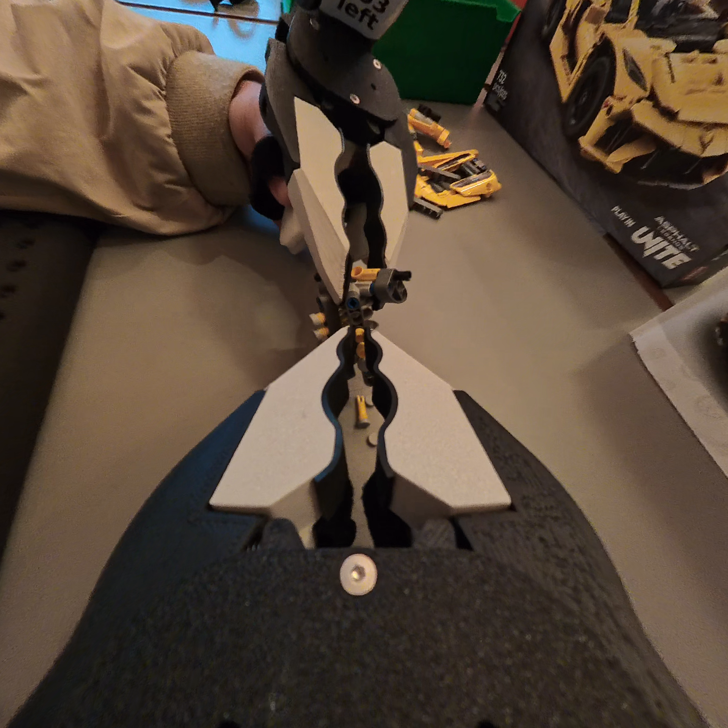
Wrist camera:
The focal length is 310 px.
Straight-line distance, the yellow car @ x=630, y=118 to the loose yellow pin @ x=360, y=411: 40.5 cm.
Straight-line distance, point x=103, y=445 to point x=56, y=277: 12.5 cm.
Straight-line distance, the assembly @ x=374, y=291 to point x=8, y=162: 25.6 cm.
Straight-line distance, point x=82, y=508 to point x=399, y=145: 27.0 cm.
